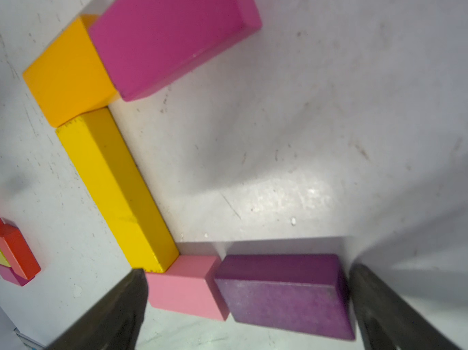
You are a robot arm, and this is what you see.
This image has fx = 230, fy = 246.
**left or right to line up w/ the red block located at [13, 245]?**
Pretty sure it's left.

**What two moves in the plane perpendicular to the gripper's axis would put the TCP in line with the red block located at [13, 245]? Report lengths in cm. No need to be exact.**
It's 26 cm left and 11 cm down.

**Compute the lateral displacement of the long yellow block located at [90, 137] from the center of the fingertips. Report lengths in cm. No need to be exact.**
Something like 8 cm left.

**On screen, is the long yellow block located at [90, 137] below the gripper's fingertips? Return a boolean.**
False.

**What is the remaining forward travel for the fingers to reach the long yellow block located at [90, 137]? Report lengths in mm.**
About 39 mm along the axis.

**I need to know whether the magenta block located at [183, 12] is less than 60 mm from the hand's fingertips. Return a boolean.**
false

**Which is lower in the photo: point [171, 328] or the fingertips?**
In the photo, point [171, 328] appears lower than the fingertips.

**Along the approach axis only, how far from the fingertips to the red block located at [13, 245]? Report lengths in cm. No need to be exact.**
About 12 cm.

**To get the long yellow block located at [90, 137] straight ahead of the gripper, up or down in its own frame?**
You'd move up.

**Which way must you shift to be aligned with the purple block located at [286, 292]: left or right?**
Hmm, right.

